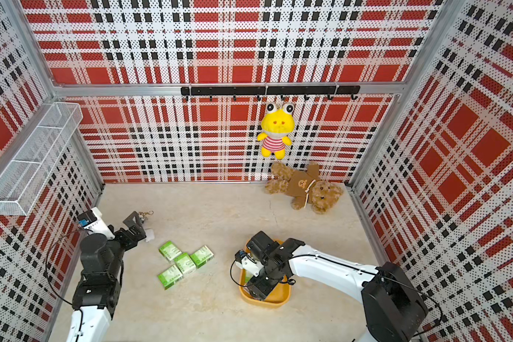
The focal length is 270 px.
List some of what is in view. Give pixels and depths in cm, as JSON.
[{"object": "yellow frog plush toy", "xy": [274, 139], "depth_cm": 99.9}, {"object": "brown teddy bear", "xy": [306, 188], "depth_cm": 111.2}, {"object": "white wire mesh basket", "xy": [15, 192], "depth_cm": 69.7}]
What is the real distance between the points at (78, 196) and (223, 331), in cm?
78.6
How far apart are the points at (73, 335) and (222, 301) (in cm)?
50.4
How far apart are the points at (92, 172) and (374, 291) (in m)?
1.121
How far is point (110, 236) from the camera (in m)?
0.675
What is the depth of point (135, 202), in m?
1.176
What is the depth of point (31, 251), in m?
0.828
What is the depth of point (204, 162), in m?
1.217
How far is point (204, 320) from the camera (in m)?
0.863
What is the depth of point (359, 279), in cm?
49.2
